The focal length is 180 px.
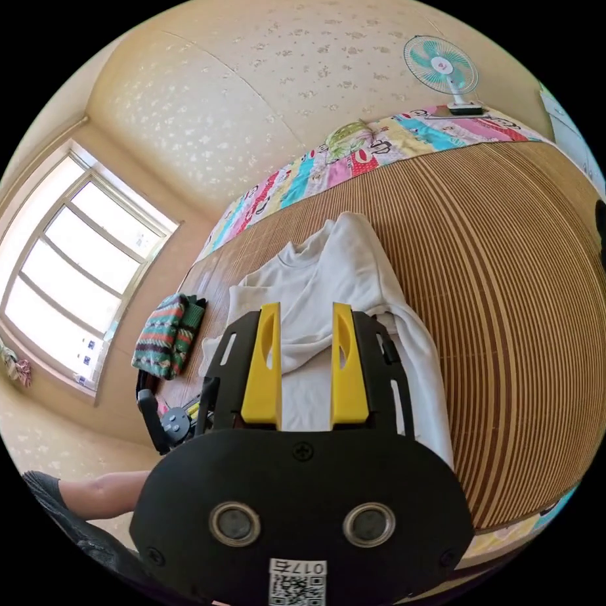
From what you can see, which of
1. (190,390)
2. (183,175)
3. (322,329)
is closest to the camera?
(322,329)

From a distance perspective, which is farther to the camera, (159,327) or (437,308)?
(159,327)

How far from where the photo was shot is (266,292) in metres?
0.475

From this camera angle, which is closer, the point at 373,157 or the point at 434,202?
the point at 434,202

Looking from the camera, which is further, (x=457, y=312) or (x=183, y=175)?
(x=183, y=175)

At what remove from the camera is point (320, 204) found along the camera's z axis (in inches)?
24.04

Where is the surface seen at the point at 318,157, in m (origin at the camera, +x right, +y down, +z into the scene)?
(0.101, -0.970, 1.008)

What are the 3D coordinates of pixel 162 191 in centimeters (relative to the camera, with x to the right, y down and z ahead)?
(-161.2, -130.8, 152.8)

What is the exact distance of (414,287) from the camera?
0.271 meters

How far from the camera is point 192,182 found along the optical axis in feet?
5.024

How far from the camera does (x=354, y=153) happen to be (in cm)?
73.5

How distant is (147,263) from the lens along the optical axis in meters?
1.535

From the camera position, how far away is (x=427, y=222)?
31.3 cm

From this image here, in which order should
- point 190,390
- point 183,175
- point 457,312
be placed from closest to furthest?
point 457,312 → point 190,390 → point 183,175

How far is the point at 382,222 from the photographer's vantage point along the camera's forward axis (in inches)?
15.28

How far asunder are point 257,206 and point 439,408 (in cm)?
128.0

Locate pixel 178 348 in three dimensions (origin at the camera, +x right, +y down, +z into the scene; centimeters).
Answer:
(-46.1, 16.6, 57.8)

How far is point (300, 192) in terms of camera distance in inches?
31.96

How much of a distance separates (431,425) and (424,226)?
354mm

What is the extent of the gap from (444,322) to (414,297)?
0.207 ft

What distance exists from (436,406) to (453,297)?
0.160 m

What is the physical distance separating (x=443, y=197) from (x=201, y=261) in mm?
1387

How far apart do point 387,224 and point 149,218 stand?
244.6cm
